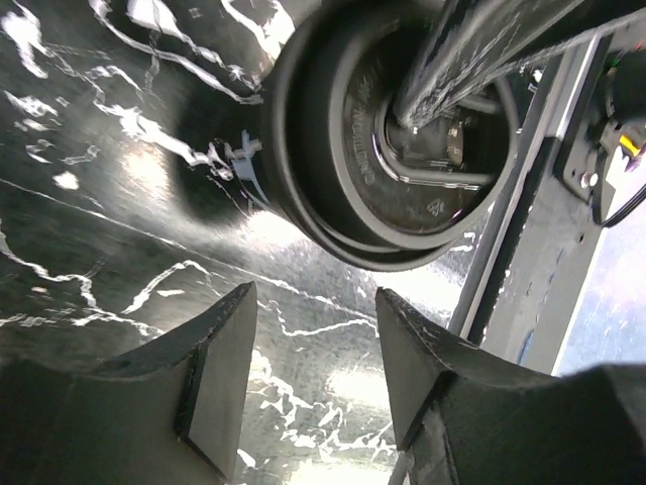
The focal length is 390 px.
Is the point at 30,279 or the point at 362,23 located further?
the point at 30,279

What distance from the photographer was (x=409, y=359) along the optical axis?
102 millimetres

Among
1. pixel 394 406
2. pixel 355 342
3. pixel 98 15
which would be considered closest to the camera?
pixel 394 406

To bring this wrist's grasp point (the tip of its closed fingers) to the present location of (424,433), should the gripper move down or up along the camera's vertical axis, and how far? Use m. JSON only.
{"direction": "down", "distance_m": 0.023}

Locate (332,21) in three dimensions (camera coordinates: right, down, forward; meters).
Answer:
(0.002, -0.062, 0.108)

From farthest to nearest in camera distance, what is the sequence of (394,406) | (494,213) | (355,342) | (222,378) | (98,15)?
(494,213) > (355,342) > (98,15) > (394,406) > (222,378)

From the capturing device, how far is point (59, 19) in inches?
5.98

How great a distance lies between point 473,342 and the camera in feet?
1.05

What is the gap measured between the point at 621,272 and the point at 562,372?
0.444 ft

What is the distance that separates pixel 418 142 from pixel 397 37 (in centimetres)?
3.0

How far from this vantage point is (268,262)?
0.21 metres

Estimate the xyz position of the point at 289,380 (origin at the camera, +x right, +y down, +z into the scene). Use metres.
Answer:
(-0.021, 0.079, 0.231)

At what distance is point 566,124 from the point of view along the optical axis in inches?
13.23

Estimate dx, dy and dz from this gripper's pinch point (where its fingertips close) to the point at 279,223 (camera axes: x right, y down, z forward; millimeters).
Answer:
(-23, -31, 64)

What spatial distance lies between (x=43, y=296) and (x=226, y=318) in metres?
0.11

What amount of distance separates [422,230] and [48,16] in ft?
0.53

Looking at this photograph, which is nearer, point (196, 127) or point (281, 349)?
point (196, 127)

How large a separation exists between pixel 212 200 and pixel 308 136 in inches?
3.98

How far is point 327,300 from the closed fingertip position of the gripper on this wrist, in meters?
0.09

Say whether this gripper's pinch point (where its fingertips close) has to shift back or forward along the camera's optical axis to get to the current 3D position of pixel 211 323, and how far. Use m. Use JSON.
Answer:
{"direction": "back", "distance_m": 0.049}

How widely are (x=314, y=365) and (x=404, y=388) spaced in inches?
5.45

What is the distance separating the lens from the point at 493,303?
1.055ft

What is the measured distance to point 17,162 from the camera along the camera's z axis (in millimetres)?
152

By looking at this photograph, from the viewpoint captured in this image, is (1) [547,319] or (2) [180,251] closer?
(2) [180,251]

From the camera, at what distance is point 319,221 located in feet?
0.38

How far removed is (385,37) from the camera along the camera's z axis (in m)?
0.11

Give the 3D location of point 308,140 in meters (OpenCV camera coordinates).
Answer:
(-0.004, -0.028, 0.106)
